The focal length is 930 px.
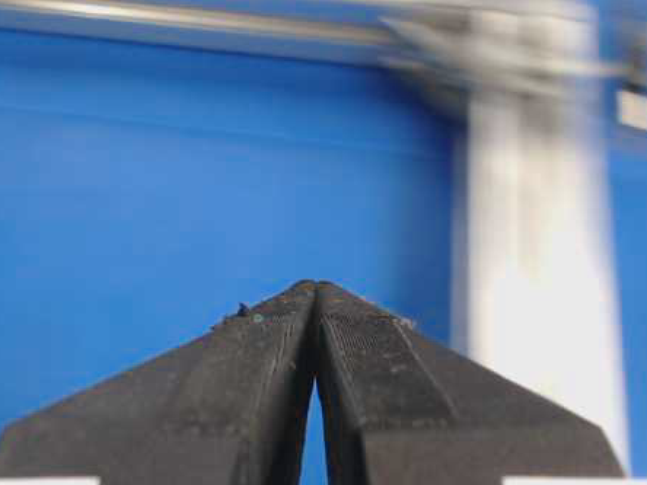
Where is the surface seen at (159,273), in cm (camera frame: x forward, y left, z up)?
(27.3, 4.8, -0.9)

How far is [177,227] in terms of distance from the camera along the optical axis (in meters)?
0.285

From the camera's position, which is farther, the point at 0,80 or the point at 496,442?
the point at 0,80

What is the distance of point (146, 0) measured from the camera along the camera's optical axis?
1.022ft

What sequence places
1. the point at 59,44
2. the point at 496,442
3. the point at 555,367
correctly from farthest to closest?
the point at 59,44
the point at 555,367
the point at 496,442

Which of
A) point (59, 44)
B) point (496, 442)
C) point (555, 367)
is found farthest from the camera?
point (59, 44)

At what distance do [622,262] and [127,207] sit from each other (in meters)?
0.156

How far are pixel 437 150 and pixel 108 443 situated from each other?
9.97 inches

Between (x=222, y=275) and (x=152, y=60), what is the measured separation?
0.097 metres

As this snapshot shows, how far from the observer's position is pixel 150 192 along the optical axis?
292mm

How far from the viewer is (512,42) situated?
29.9cm

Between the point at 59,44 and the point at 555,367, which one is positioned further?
the point at 59,44

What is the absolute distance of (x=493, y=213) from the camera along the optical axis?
0.272m

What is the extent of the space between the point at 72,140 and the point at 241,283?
0.079 meters

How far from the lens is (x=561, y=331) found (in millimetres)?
255

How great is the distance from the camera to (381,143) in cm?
31.6

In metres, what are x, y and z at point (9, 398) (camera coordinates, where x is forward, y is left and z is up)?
(0.244, 0.084, -0.041)

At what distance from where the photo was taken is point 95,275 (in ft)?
0.887

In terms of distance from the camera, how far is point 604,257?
0.964 ft

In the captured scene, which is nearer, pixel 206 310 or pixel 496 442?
pixel 496 442

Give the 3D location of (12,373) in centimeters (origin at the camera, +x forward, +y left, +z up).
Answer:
(24.8, 8.4, -3.6)

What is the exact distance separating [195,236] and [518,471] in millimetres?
221

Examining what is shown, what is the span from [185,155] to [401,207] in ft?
0.238
